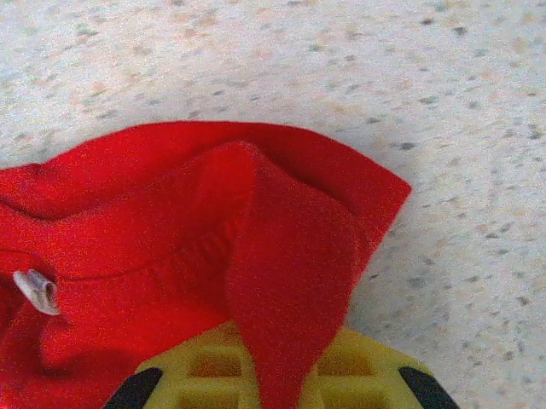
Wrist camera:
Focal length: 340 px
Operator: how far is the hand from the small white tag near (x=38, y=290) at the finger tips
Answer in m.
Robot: about 0.080 m
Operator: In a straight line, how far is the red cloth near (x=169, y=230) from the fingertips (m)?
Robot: about 0.043 m
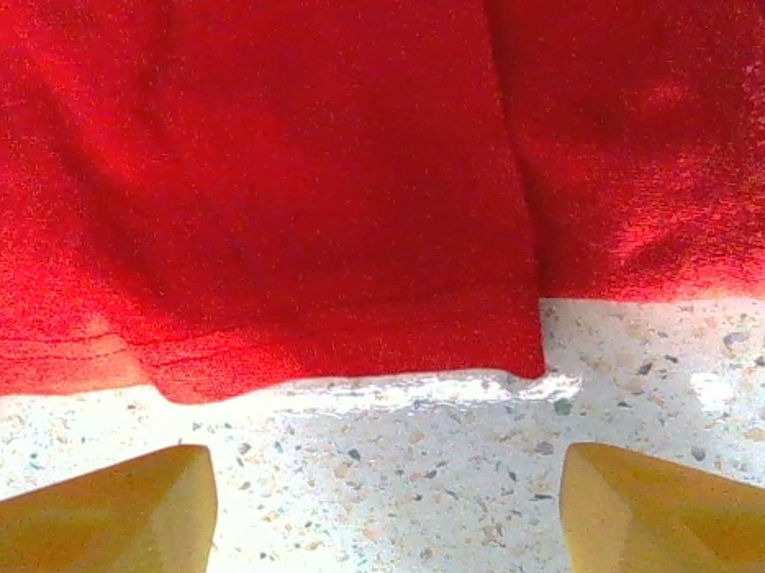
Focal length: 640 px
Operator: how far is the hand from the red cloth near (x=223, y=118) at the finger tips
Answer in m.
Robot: about 0.073 m
